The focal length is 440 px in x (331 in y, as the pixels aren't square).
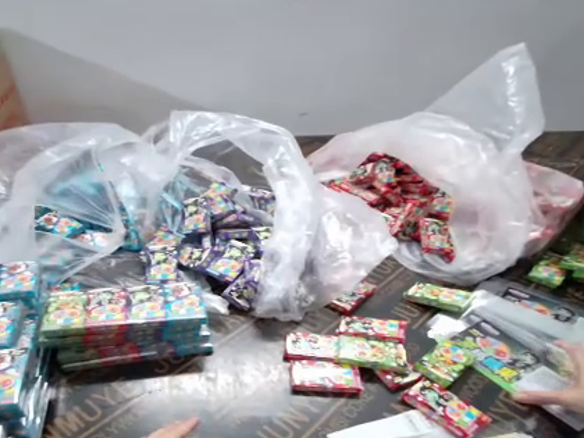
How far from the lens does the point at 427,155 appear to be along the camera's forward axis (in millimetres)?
803

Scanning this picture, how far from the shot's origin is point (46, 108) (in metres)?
1.252

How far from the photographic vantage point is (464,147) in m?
0.724

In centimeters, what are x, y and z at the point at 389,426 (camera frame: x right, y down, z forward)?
(11.0, 30.7, 46.5)

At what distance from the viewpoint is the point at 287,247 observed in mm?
597

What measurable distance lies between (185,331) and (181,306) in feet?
0.143

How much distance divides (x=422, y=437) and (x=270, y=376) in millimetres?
187

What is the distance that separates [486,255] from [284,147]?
36.4cm

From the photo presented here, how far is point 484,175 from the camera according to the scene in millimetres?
707

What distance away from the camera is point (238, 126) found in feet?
2.209

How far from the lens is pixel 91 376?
0.482 metres

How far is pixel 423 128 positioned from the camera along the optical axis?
78.1 cm

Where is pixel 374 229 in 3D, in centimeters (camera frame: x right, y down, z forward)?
(10.8, 2.2, 62.9)

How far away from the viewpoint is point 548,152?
134.8 centimetres

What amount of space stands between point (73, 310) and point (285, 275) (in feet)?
0.898

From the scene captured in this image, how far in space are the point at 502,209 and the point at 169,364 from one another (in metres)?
0.550

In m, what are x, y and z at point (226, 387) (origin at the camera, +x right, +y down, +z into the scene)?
(-0.078, 0.267, 0.482)
